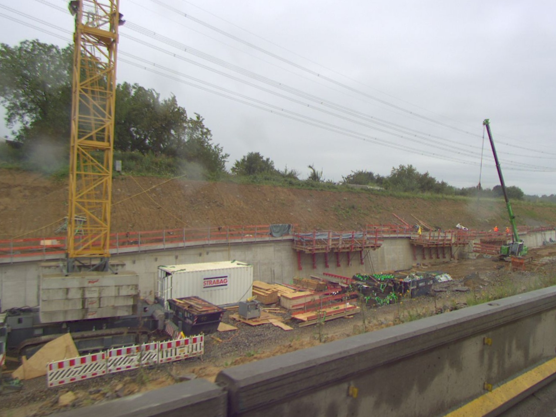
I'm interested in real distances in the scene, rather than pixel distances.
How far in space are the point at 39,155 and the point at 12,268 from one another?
2686cm

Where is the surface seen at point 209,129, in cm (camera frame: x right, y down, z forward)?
(-942, -1056, 6109)

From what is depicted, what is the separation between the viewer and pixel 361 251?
4845 centimetres

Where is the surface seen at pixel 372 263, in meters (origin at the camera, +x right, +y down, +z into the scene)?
(10.97, 6.12, 49.65)

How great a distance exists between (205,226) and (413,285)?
1741 centimetres

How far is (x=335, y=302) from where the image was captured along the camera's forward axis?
31.4 meters

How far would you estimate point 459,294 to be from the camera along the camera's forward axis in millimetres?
34053

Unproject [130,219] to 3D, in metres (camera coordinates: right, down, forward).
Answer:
(-12.92, 0.94, 38.37)

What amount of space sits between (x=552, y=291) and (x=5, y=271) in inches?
1208

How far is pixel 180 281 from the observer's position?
27.3 meters

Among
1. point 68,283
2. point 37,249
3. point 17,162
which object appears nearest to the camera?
point 68,283

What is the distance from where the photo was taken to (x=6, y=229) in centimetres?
3225

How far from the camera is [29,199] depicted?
42767 mm

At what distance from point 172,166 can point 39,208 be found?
1663 centimetres

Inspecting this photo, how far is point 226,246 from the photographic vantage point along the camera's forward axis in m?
38.1

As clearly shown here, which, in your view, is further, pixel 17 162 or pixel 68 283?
pixel 17 162

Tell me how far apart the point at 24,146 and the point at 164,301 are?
35.4 meters

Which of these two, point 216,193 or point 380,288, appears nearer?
point 380,288

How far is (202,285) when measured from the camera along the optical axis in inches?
1110

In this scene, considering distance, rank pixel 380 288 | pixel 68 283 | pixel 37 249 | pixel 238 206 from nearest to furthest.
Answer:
1. pixel 68 283
2. pixel 37 249
3. pixel 380 288
4. pixel 238 206

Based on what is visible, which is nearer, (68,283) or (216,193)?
(68,283)

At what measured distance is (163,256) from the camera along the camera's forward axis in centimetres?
3464

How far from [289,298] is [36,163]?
33.4 meters
